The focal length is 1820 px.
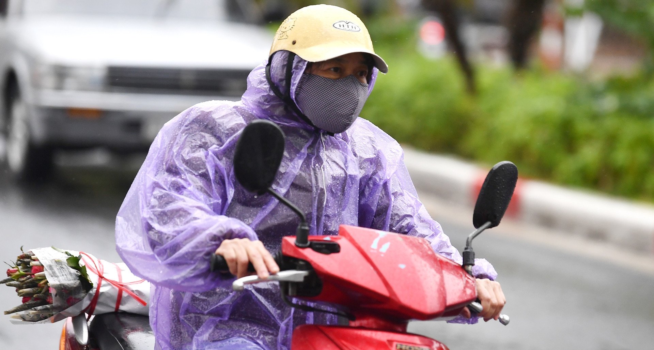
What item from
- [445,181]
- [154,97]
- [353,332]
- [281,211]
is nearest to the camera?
[353,332]

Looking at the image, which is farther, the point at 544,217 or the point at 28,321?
the point at 544,217

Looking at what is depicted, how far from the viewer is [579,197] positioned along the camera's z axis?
17.1 metres

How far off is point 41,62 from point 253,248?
468 inches

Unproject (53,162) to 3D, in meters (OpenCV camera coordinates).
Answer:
(-2.60, -0.12, 17.36)

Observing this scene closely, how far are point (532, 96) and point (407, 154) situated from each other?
80.6 inches

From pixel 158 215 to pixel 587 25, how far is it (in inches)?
929

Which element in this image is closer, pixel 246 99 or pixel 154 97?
pixel 246 99

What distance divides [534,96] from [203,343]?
15.7 metres

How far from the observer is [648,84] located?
19.0 m

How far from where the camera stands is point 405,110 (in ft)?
75.2

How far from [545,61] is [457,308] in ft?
100

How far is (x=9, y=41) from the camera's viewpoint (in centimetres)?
1769

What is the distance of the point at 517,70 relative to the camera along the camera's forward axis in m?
24.2

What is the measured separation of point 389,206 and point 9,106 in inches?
498

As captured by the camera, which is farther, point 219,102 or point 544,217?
point 544,217

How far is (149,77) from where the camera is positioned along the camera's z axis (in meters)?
16.3

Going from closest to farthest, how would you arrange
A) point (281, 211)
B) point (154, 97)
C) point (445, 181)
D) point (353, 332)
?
point (353, 332)
point (281, 211)
point (154, 97)
point (445, 181)

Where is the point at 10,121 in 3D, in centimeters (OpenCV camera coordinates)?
(-310, -52, 1789)

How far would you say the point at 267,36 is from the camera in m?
18.9

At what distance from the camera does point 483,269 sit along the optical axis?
5062 millimetres

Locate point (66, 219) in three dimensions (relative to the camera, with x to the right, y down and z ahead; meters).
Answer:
(-2.08, 0.36, 14.62)

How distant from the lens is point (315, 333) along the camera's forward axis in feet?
14.0
